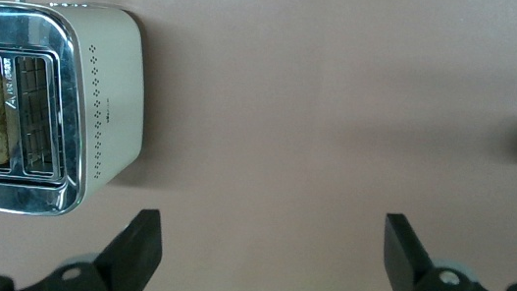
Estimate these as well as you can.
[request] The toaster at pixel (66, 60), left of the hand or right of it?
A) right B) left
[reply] B
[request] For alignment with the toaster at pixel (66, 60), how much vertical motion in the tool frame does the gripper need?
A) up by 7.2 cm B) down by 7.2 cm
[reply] A
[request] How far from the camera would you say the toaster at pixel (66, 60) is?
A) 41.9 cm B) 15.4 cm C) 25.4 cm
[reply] A
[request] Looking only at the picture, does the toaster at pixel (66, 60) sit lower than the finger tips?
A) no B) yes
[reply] A
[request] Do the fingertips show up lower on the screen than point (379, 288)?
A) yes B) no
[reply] B
